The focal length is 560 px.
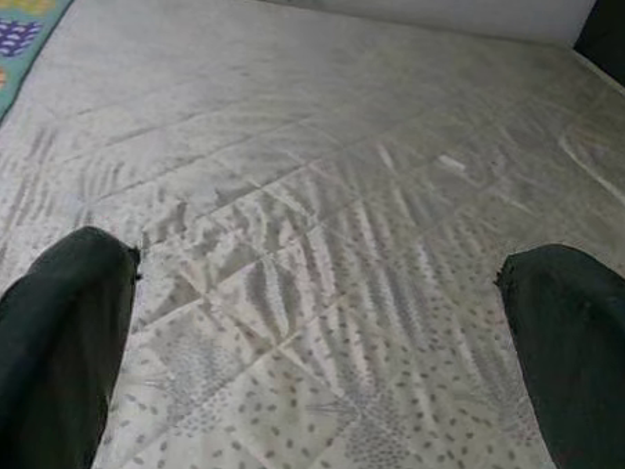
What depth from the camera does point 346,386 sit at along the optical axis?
51.5cm

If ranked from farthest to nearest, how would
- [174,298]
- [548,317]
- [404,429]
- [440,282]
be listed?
[440,282] → [174,298] → [404,429] → [548,317]

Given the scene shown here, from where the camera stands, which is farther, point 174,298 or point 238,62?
point 238,62

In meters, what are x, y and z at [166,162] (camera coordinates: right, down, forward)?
(-0.192, -0.094, 0.727)

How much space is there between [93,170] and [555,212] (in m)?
0.654

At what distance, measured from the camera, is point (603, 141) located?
1097 mm

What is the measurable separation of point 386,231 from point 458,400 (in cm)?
24.4

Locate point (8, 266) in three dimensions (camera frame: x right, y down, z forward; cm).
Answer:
(-29.8, 3.1, 53.3)

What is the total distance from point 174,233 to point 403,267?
0.267 meters

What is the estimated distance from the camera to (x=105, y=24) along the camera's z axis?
102.4 centimetres

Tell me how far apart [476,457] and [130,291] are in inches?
18.26

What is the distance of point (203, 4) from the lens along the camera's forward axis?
121.6cm

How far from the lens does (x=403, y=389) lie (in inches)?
20.74

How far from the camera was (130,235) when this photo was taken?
0.604 metres

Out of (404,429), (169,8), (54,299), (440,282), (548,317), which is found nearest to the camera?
(54,299)

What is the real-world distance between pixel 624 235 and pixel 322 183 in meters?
0.451

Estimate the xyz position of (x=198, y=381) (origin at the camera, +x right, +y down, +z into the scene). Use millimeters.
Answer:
(-99, 128, 483)

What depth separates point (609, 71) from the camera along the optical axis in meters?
1.391

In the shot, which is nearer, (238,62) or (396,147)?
(396,147)

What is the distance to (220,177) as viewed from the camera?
28.57 inches

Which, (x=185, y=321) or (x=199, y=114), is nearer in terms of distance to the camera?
(x=185, y=321)

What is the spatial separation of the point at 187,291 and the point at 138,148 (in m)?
0.268

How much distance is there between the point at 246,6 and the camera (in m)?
1.267
